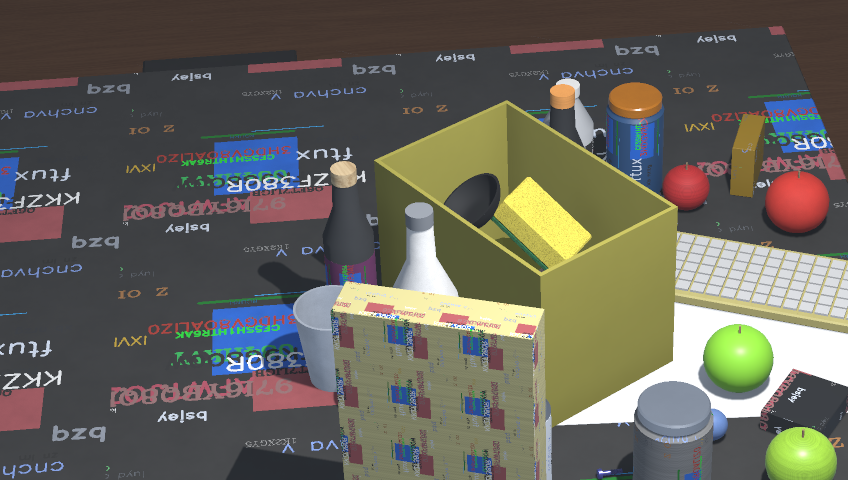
Input: Which of these is closer to the viewer: the jar @ (x=673, y=433) or the surface at (x=665, y=134)?
Output: The closer one is the jar @ (x=673, y=433).
Input: How far back from the lens is the box @ (x=747, y=155)?
Output: The box @ (x=747, y=155) sits about 278 cm away.
Input: Is the surface at (x=802, y=403) nearer the camera than the surface at (x=215, y=130) is?
Output: yes
Input: distance camera the sponge @ (x=540, y=225)
Output: Its depth is about 250 cm.
Input: Do you think the surface at (x=808, y=189) or the surface at (x=520, y=469) is closer to the camera?
Output: Pretty sure it's the surface at (x=520, y=469).
Input: Is the surface at (x=836, y=403) in excess of 200 cm from the lens?
Output: yes
Input: What's the depth of the surface at (x=840, y=286) in this frame?
Output: Its depth is about 263 cm.
